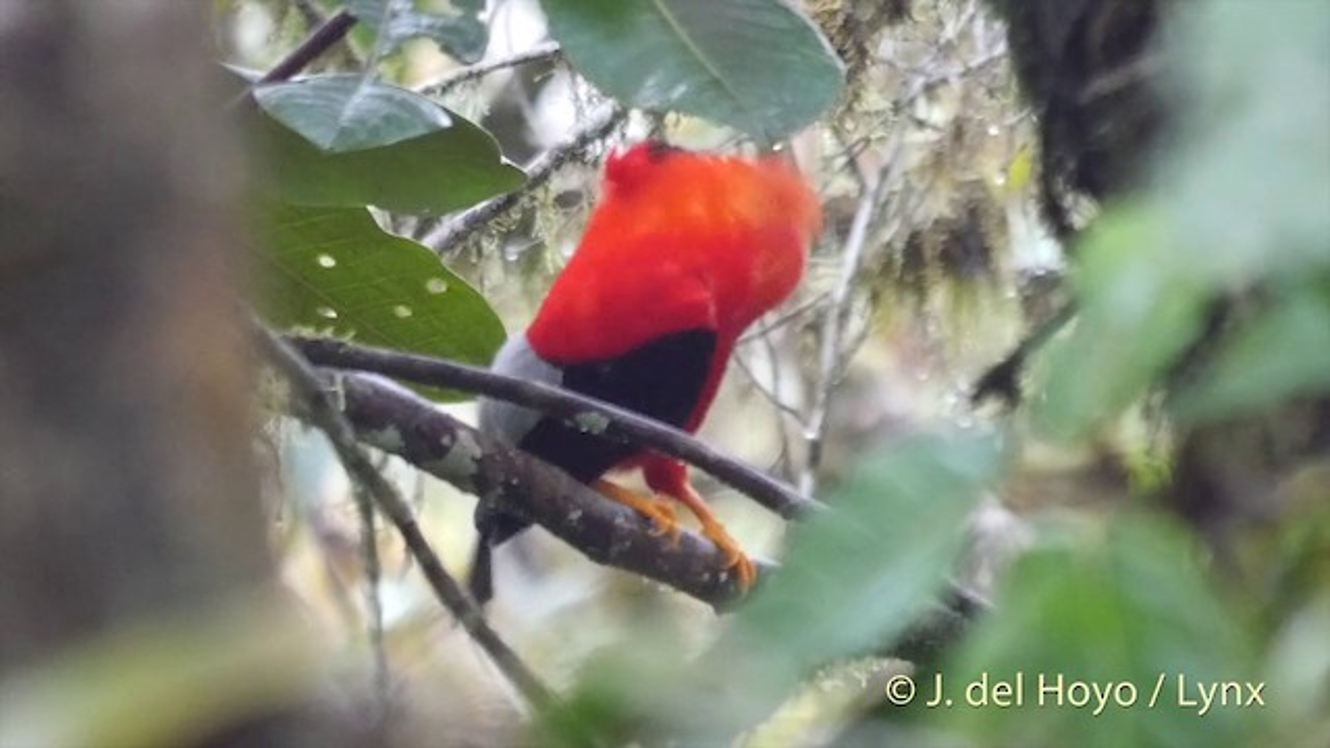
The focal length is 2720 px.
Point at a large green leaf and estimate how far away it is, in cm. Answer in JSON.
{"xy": [385, 167], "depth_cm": 150.1}
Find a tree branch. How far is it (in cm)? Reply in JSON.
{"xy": [564, 408], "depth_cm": 149.5}
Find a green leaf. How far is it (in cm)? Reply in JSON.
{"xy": [850, 576], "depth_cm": 87.2}
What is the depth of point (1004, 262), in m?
2.250
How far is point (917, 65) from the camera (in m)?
2.160
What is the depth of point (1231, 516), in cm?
94.9
